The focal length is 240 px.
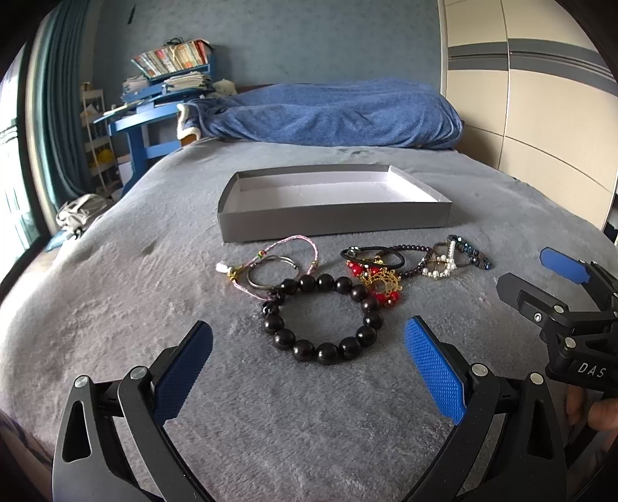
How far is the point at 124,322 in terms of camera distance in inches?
5.84

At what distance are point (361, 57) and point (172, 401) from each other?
2.09 meters

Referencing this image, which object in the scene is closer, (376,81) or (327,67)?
(376,81)

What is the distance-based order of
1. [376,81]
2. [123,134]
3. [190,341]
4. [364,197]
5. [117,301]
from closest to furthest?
[190,341] → [117,301] → [364,197] → [376,81] → [123,134]

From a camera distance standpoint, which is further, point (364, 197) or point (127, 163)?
point (127, 163)

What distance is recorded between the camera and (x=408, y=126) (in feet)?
2.95

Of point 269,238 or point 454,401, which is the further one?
point 269,238

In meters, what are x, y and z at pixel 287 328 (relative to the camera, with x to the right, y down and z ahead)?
(-0.014, 0.047, 0.148)

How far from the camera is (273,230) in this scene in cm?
24.6

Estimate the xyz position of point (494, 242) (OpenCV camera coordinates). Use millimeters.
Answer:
(259, -17, 257)

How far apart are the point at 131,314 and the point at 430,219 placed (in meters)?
0.34

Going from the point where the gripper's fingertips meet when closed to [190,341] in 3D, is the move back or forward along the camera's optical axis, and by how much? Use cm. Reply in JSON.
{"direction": "back", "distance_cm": 4.3}

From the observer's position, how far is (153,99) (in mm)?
1000

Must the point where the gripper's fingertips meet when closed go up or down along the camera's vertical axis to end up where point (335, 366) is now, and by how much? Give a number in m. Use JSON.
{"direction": "down", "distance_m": 0.033}

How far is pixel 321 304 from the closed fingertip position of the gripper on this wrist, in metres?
0.05

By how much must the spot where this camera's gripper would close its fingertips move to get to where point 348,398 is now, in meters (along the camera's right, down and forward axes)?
(0.022, 0.045, -0.017)

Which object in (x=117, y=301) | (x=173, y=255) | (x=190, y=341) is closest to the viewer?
(x=190, y=341)

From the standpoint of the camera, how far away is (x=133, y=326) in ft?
0.48

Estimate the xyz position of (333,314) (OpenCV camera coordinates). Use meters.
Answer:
(0.018, 0.044, 0.170)

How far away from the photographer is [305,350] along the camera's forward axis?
13.4 centimetres

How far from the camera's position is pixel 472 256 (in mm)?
226

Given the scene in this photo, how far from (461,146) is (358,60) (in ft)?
3.50

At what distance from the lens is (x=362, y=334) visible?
0.472 feet

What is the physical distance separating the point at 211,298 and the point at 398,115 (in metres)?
1.12

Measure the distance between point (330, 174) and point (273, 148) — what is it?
1.566ft

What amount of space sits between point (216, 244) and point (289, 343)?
0.520 ft

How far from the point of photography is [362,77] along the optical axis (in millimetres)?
1439
